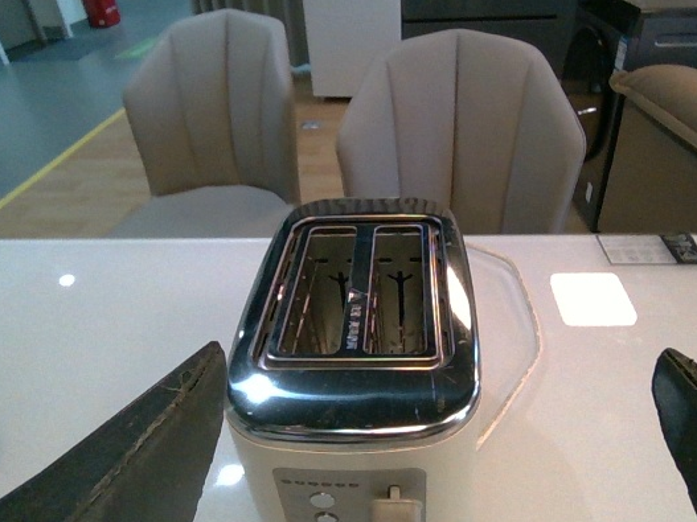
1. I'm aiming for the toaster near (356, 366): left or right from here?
left
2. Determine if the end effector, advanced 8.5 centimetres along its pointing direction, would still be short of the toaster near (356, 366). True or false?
true
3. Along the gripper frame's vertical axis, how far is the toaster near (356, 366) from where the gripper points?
down 13.9 centimetres
